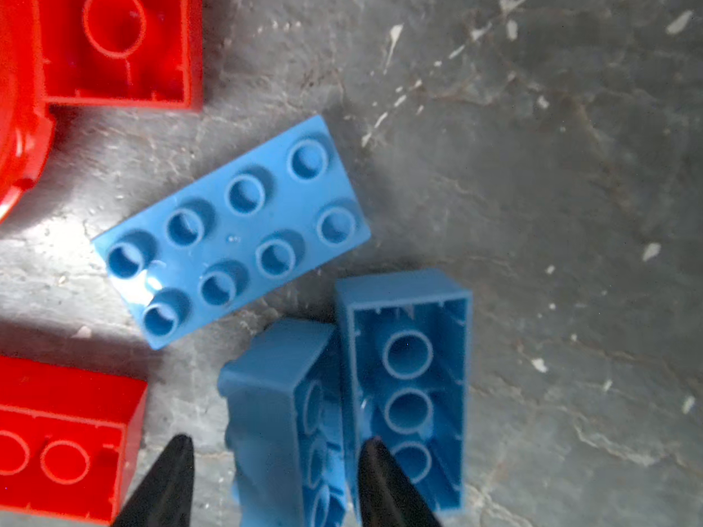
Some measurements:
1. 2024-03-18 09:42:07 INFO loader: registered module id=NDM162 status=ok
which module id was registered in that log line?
the registered module id was NDM162.
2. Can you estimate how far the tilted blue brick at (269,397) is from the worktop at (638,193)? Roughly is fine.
Close to 125 mm.
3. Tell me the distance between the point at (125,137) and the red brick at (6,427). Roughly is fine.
~79 mm
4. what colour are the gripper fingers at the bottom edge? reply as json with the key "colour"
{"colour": "black"}
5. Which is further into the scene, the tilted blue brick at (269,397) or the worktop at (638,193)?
the worktop
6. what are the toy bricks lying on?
a scuffed, stained grey surface
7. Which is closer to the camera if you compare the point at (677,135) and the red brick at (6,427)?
That's the red brick at (6,427).
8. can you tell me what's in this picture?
some blue and red toy building bricks are scattered on a worn grey surface, with a round red object at the left edge and dark gripper tips at the bottom.
